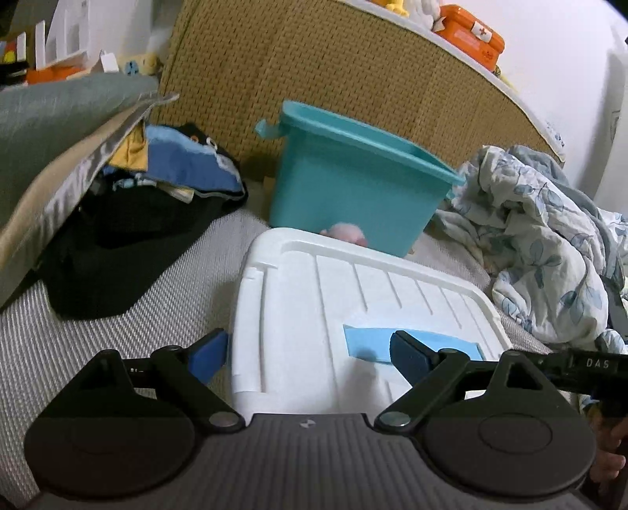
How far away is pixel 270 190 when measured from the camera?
0.504m

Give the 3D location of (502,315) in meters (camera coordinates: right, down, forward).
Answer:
(0.277, 0.075, 0.354)

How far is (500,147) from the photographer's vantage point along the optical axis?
2.031 feet

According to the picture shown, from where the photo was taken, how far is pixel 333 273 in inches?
7.94

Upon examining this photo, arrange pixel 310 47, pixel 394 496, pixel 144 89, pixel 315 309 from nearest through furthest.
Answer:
pixel 394 496 < pixel 315 309 < pixel 144 89 < pixel 310 47

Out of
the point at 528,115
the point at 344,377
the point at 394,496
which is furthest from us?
the point at 528,115

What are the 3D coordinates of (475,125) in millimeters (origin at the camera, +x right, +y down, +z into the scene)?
(401, -334, 575)

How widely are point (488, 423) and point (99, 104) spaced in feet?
1.352

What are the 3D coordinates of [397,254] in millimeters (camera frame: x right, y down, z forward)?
(130, -14, 430)

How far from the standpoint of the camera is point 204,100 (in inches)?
18.29

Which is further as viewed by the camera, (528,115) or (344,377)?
(528,115)

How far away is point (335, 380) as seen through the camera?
135 millimetres

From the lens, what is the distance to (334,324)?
6.49 inches

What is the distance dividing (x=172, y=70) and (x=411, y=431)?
607 millimetres

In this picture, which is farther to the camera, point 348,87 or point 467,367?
point 348,87

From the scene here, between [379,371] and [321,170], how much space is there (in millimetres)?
252

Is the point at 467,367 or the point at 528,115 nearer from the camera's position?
the point at 467,367

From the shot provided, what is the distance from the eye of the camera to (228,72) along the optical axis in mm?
445

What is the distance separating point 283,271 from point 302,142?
0.188 metres

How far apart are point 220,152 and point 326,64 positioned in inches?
10.61

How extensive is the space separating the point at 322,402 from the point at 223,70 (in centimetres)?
55.4

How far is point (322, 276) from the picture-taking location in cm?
19.6

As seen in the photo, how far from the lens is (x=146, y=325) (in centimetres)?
19.9
